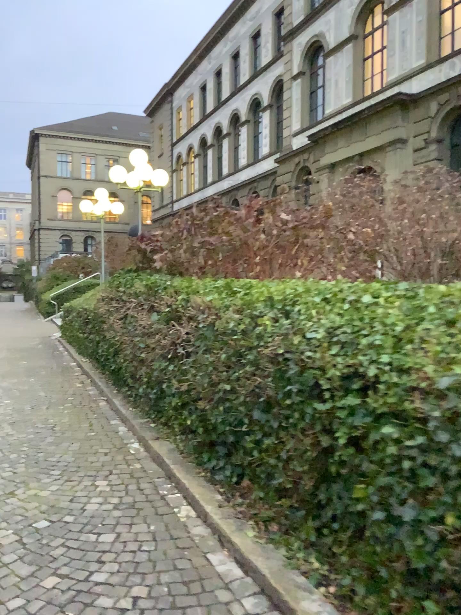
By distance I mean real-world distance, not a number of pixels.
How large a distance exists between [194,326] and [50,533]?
69.6 inches

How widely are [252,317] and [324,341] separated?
838 mm

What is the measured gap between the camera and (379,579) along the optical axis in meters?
2.14

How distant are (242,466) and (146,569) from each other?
0.98 meters

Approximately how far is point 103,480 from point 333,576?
6.47ft

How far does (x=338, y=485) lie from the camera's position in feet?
8.05

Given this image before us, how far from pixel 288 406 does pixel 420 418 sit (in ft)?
2.93

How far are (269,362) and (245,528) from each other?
93 centimetres

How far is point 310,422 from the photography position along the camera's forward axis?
2.56 m

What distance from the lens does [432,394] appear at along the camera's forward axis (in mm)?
1923

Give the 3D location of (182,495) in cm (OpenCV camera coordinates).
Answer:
(-32, 130, 341)

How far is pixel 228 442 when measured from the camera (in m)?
3.48

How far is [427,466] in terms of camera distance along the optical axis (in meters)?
1.84

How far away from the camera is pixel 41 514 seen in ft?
10.5

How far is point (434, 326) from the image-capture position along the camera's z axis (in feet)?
7.13

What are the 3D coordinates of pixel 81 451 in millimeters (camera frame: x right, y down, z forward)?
(-1261, 1286, 4332)

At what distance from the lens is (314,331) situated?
268 cm

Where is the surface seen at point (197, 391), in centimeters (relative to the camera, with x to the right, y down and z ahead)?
(-24, 67, 373)
